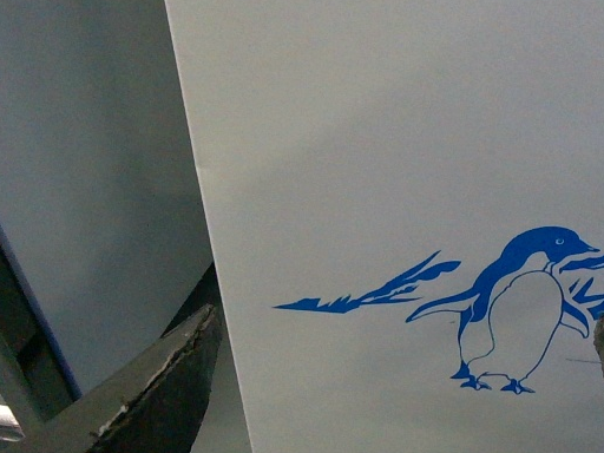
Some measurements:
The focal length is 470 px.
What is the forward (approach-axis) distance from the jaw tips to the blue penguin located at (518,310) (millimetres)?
About 129 mm along the axis.
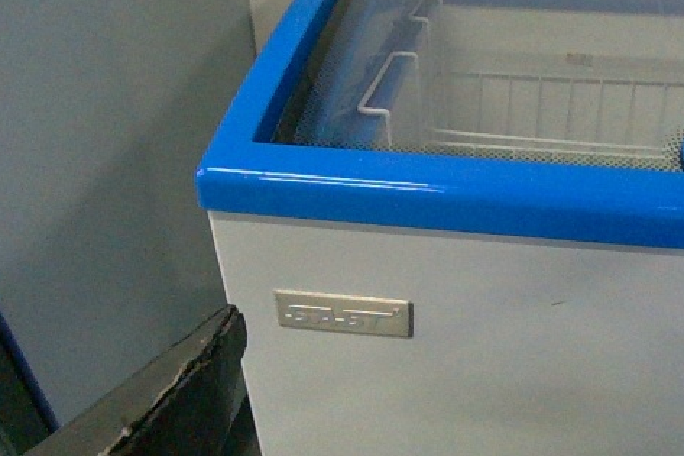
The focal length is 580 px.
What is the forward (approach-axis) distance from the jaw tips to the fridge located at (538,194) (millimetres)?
About 136 mm along the axis.
